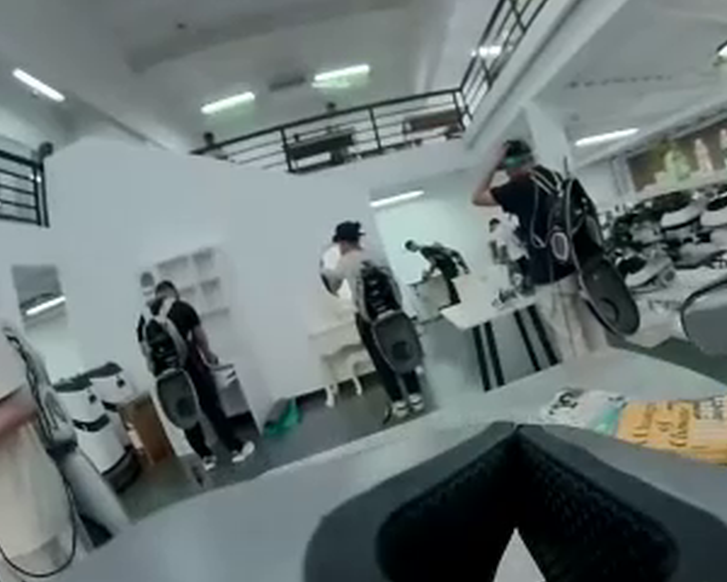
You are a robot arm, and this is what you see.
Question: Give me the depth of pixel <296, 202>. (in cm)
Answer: 410.2 centimetres

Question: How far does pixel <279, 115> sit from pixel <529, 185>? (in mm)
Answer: 6395 millimetres

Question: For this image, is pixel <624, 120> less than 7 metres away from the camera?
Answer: yes

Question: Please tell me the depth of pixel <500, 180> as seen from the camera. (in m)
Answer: 1.779 metres

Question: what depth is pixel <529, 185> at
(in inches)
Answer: 64.5 inches

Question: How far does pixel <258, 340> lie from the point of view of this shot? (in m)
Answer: 4.087 metres

